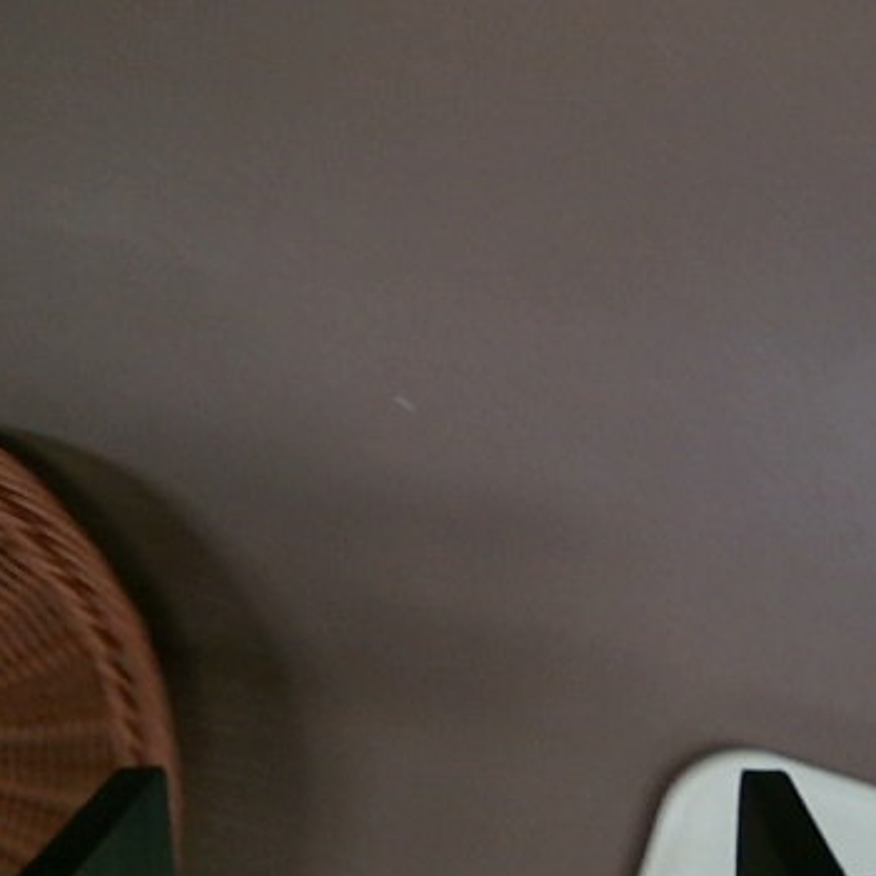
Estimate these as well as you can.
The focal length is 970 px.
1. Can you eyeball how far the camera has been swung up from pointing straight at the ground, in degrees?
11
